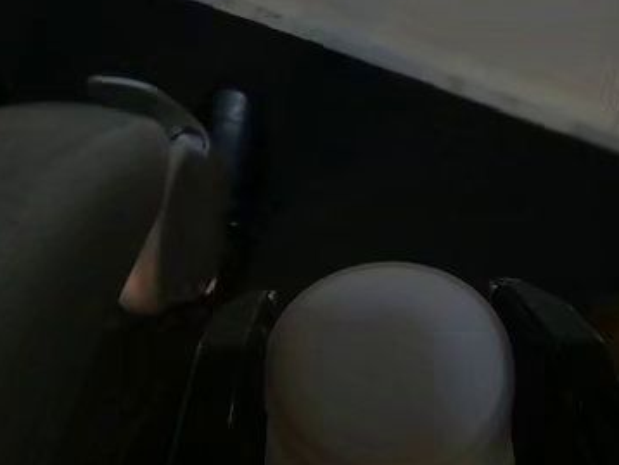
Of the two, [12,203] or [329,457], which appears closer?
[329,457]

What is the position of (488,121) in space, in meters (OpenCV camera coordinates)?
(0.156, -0.096, 0.601)

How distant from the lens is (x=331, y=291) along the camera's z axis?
0.099 meters

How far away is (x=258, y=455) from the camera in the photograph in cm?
8.6

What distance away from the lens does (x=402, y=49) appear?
1.967 feet

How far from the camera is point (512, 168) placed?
0.603m

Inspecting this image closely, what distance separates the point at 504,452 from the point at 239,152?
1.758 ft

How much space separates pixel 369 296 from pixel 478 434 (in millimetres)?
23

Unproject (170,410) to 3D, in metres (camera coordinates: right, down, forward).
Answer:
(-0.015, 0.020, 0.080)

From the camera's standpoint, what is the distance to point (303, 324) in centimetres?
9.6

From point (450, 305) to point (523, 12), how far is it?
1.853 feet

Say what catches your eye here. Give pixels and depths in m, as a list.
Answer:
- frosted bottle (391,401): 0.089 m

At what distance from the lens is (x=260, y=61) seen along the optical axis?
604 mm

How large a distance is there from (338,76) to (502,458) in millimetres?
536

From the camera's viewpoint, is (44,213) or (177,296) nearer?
(44,213)

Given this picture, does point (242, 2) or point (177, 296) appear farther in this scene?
point (242, 2)

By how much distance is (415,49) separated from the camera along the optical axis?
1.970ft

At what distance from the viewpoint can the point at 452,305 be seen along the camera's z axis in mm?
96
